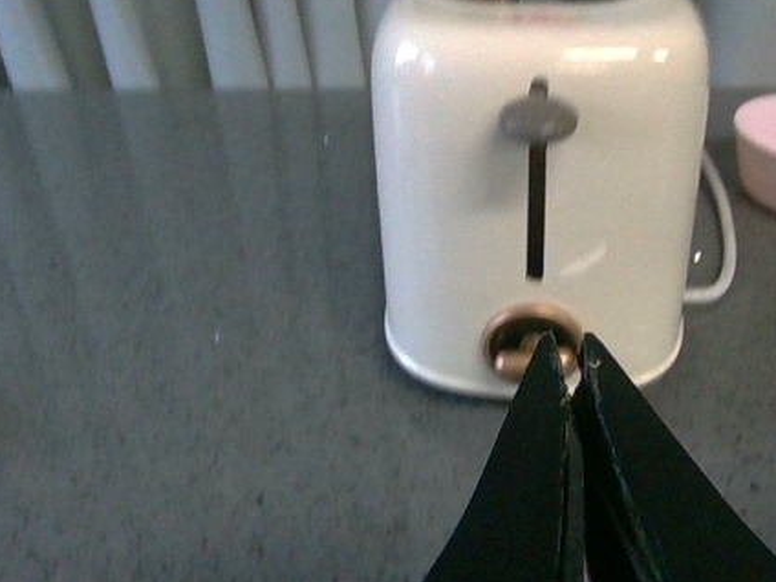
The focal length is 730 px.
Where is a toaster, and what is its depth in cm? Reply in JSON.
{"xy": [542, 116], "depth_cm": 21.8}
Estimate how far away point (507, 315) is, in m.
0.274
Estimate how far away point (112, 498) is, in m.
0.271
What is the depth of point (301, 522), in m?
0.260
